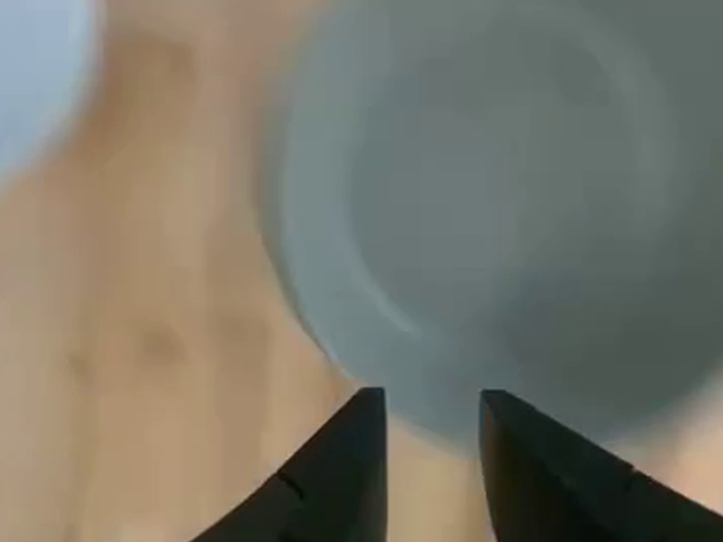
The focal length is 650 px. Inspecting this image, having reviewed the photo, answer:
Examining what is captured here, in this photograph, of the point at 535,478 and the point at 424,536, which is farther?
the point at 424,536

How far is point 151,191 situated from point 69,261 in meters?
0.05

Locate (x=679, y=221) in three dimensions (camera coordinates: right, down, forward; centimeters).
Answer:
(11.2, -1.7, 22.5)

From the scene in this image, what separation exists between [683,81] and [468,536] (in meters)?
0.25

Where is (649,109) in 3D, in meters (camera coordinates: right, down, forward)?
(0.103, -0.057, 0.230)

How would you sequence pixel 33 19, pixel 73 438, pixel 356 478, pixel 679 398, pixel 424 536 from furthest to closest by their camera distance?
pixel 424 536 → pixel 73 438 → pixel 33 19 → pixel 679 398 → pixel 356 478

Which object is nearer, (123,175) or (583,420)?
(583,420)

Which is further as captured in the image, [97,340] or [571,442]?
[97,340]

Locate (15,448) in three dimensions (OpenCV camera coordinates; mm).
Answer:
(-168, 87, 317)

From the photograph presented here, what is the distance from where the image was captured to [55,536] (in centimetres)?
32.3

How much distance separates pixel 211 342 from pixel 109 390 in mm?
55

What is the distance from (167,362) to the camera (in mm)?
319

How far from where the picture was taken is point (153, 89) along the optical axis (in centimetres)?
30.4

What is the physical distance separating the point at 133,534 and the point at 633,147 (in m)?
0.29

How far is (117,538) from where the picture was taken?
32.7 cm

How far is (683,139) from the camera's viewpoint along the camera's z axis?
0.23 m

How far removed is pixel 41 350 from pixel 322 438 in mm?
273

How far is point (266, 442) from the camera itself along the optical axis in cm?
32.9

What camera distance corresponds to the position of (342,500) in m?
0.07

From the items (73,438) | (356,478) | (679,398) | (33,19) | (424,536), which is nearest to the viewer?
(356,478)

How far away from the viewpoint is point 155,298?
1.033ft

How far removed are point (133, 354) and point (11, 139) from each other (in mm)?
109

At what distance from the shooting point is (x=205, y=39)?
30.4 centimetres
